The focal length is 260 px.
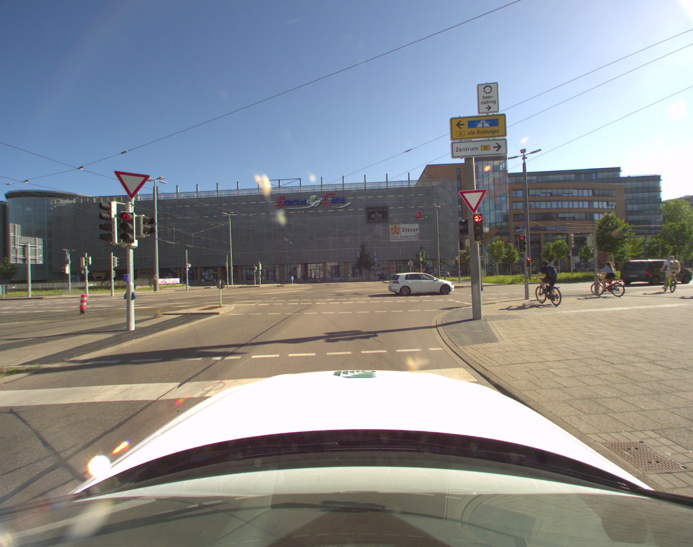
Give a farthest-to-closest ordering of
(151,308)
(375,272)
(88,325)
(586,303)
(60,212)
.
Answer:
1. (60,212)
2. (375,272)
3. (151,308)
4. (586,303)
5. (88,325)

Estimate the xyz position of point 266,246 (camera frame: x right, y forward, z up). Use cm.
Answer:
(-2101, 6390, 632)

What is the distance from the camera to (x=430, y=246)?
6182 cm

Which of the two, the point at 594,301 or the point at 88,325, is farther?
the point at 594,301

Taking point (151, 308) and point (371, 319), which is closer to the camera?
point (371, 319)

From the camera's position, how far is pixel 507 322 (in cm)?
719

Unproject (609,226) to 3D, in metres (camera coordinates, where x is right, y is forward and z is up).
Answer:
(25.75, 25.87, 4.51)

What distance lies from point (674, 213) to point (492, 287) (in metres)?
102

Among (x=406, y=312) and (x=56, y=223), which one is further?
(x=56, y=223)

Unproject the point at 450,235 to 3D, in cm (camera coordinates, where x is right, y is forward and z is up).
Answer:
(2343, 6154, 861)

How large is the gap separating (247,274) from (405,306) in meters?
60.3

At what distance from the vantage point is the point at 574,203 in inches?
2655

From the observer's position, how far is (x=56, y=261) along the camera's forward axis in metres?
66.8

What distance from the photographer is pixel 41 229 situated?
6674cm

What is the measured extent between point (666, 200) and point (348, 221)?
96164 mm

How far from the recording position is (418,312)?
32.1ft

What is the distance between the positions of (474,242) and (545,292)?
62129 millimetres

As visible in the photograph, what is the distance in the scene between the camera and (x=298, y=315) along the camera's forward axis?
9549 millimetres

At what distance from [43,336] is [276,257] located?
58234 mm

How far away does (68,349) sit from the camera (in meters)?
5.30

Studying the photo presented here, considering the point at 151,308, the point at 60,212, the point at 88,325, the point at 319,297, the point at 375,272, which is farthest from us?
the point at 60,212

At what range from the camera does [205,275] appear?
214 feet

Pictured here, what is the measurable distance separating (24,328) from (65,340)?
347cm
